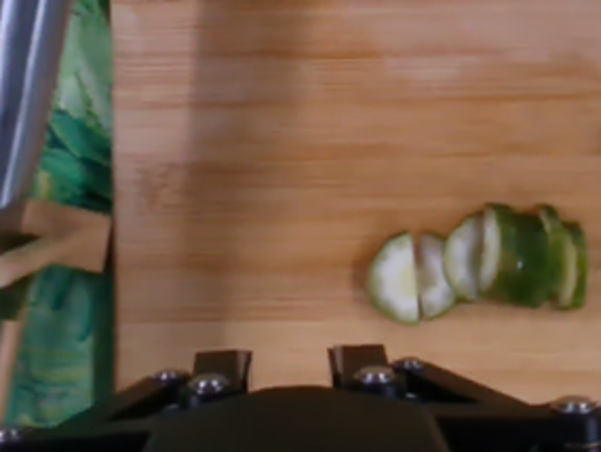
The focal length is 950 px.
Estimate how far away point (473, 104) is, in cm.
35.8
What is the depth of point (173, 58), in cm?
35.9
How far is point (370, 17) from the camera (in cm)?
35.8
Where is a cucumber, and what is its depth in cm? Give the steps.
Position in the image: (393, 281)
Opposite edges: (393, 237), (393, 319)
Span in the image = 319 - 237 = 82 px
Real span ≈ 3.0 cm
Depth = focal length · real span / span in the image = 950 · 3.0 / 82 = 34.8 cm
